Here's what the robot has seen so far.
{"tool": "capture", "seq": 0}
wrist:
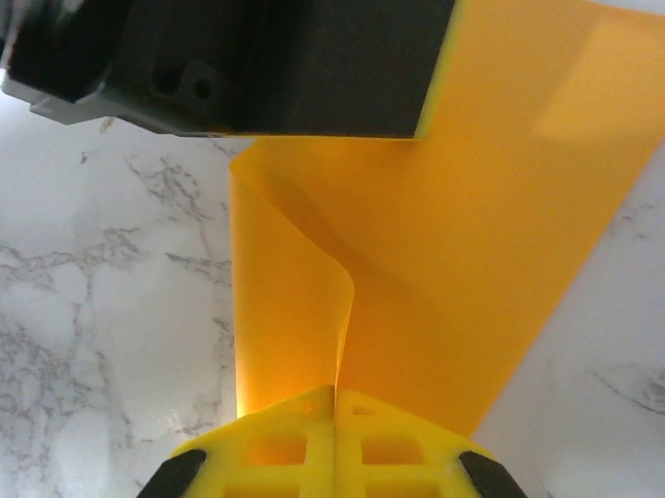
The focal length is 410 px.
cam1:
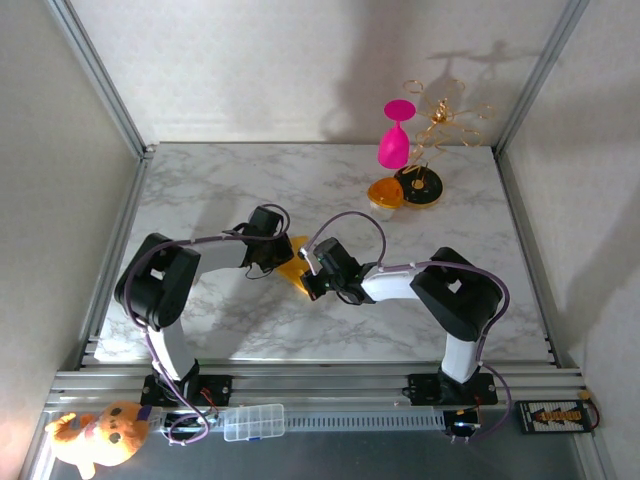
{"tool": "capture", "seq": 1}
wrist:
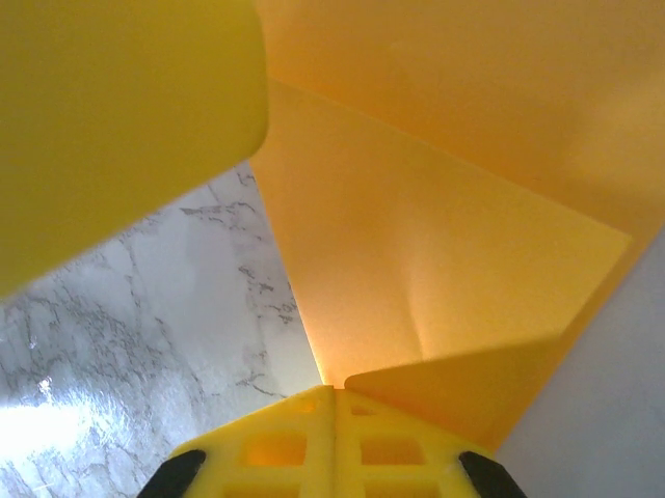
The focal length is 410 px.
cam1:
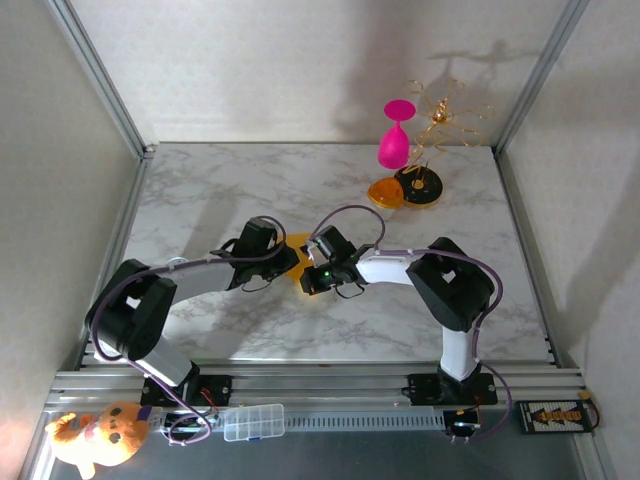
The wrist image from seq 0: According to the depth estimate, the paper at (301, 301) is 5 inches from the camera.
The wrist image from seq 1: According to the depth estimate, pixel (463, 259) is 3 inches from the camera.
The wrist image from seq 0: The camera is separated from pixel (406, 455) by 3 inches.
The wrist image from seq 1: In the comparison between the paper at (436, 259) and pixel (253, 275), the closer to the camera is the paper at (436, 259).
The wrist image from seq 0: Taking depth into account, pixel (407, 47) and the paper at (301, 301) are 3 inches apart.
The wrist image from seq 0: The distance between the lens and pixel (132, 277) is 5 inches.
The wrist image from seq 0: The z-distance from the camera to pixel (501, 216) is 4 inches.
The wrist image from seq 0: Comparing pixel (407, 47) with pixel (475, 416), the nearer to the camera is pixel (407, 47).
